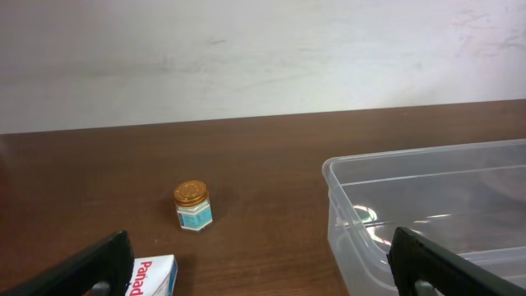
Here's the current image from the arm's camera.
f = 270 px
| the container at (191, 193) horizontal offset from tool tip | left: 84 millimeters |
| gripper approach offset of the container at (191, 193) | 183 millimeters |
